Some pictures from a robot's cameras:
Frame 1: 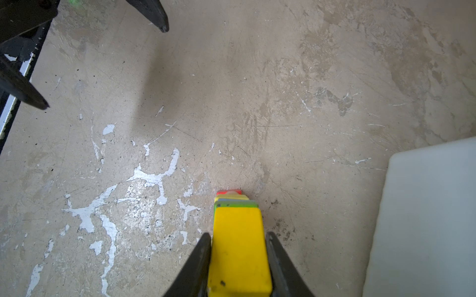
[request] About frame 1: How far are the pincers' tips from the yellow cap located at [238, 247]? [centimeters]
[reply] That's about 0.5 cm.
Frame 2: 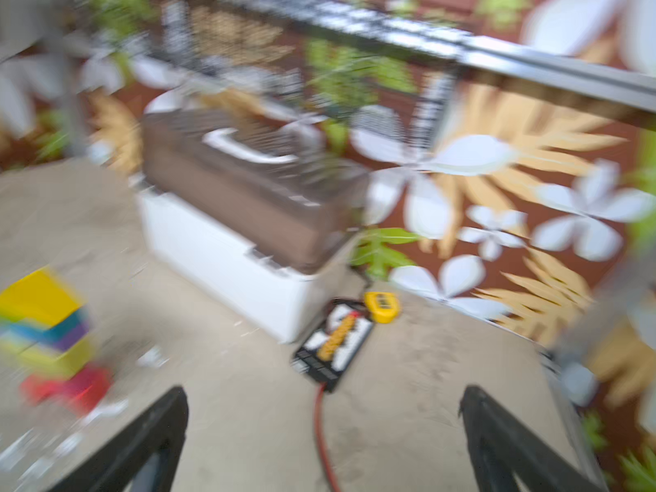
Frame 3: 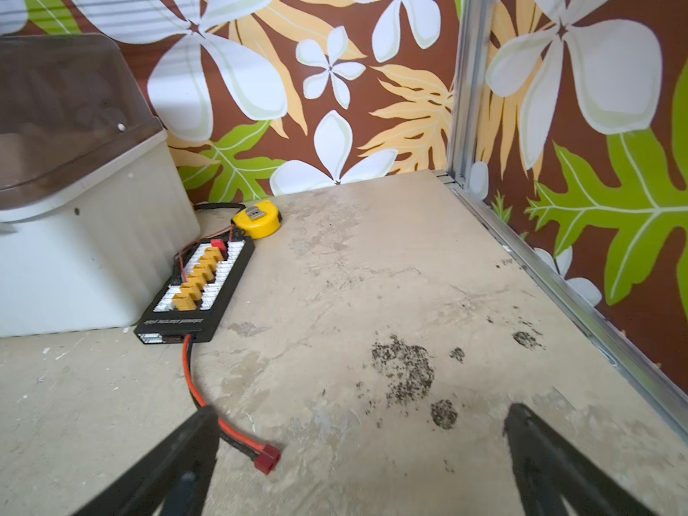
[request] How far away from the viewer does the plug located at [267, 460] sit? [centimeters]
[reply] Its depth is about 18.6 cm.
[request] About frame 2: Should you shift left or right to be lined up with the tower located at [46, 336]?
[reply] I'm going with left.
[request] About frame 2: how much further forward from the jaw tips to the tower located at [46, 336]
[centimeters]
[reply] Estimated 10.9 cm.
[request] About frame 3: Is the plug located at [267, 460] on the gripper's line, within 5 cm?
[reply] No
